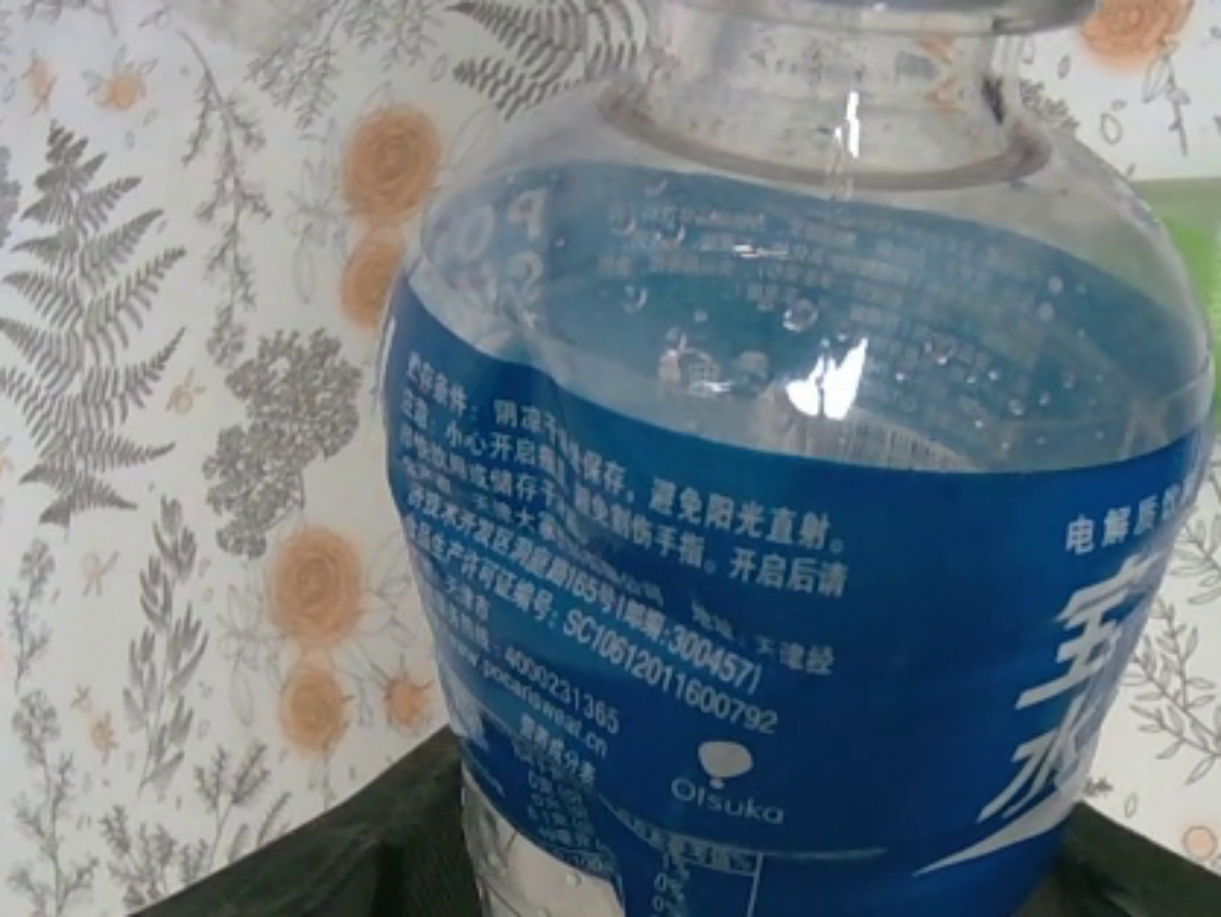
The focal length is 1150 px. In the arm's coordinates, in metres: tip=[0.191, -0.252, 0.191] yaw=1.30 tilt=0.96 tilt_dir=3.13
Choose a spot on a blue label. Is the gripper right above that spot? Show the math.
Blue label: at (793, 696)
Spot straight below the gripper: (962, 690)
Gap right in the picture ≈ 0.032 m (as if seen from straight overhead; perspective puts the point's pixel left of the landing spot)
Gap up in the picture ≈ 0.010 m
Picture right, in the arm's axes = (cos(yaw), sin(yaw)) = (cos(1.30), sin(1.30)) = (0.267, 0.964)
Picture up, in the arm's axes = (-sin(yaw), cos(yaw)) = (-0.964, 0.267)
Move = gap right × picture right + gap up × picture up = 0.032 × (0.267, 0.964) + 0.010 × (-0.964, 0.267) = (-0.001, 0.034) m
New position = tip + move = (0.191, -0.252) + (-0.001, 0.034) = (0.190, -0.218) m
Length of the move = √((-0.001)² + 0.034²) = 0.034 m
Lined up (within 0.02 m)? 0.034 ≥ 0.02, so no
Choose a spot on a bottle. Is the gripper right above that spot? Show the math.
Bottle: at (798, 363)
Spot straight below the gripper: (962, 690)
Gap right in the picture ≈ 0.033 m (as if seen from straight overhead; perspective puts the point's pixel left of the landing spot)
Gap up in the picture ≈ 0.029 m
Picture right, in the arm's axes = (cos(yaw), sin(yaw)) = (cos(1.30), sin(1.30)) = (0.267, 0.964)
Picture up, in the arm's axes = (-sin(yaw), cos(yaw)) = (-0.964, 0.267)
Move = gap right × picture right + gap up × picture up = 0.033 × (0.267, 0.964) + 0.029 × (-0.964, 0.267) = (-0.019, 0.040) m
New position = tip + move = (0.191, -0.252) + (-0.019, 0.040) = (0.172, -0.212) m
Length of the move = √((-0.019)² + 0.040²) = 0.044 m
Lined up (within 0.02 m)? 0.044 ≥ 0.02, so no
